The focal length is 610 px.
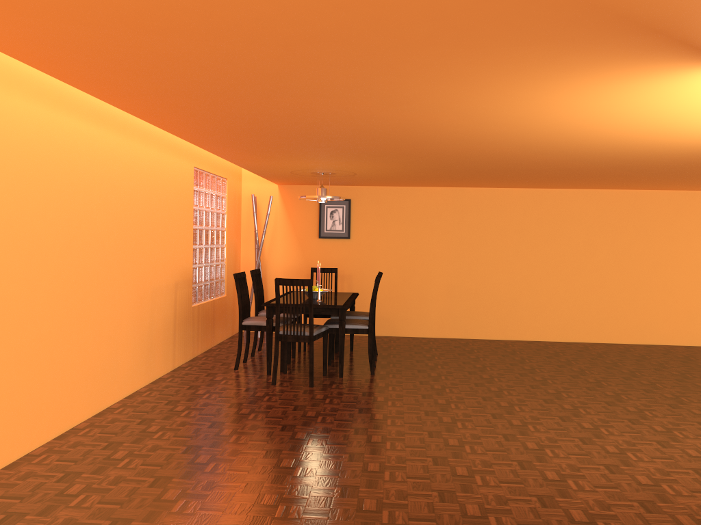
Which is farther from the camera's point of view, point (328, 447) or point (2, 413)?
point (328, 447)

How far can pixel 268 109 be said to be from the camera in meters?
2.94

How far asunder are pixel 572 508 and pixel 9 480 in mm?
2424

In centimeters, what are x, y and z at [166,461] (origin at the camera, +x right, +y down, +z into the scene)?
(-89, 96, 295)

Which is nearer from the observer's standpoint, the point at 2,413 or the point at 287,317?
the point at 2,413

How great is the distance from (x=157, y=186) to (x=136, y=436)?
1.99 metres

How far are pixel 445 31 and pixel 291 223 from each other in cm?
529

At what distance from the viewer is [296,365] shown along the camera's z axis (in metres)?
5.25

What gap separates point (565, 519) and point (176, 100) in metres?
2.44

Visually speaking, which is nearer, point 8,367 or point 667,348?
point 8,367

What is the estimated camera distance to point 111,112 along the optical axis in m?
3.81

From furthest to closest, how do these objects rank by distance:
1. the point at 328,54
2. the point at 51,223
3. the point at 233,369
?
the point at 233,369 > the point at 51,223 > the point at 328,54

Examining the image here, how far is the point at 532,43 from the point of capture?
189cm

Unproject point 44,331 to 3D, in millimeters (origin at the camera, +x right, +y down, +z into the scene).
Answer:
(-1577, 354, 3125)

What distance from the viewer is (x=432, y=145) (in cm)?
391

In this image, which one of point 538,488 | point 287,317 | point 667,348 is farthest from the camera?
point 667,348

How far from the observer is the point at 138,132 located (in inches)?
166

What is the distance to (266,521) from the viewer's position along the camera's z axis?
2338mm

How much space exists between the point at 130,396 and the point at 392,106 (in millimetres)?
2684

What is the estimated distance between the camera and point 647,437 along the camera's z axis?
3455 millimetres

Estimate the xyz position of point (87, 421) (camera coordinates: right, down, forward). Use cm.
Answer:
(-154, 93, 355)

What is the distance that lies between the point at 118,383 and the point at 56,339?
0.84 m

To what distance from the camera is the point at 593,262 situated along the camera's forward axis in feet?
22.2
